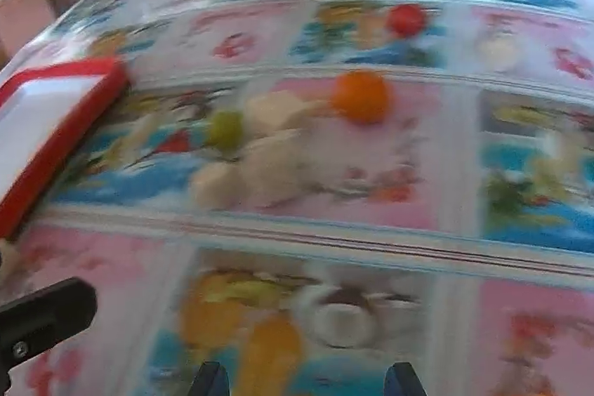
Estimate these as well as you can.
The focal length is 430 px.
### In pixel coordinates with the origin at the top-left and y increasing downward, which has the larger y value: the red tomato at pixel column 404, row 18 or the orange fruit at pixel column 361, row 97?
The orange fruit

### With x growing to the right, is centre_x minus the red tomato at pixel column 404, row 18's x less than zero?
Yes

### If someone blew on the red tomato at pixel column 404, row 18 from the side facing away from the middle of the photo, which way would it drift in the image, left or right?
Left

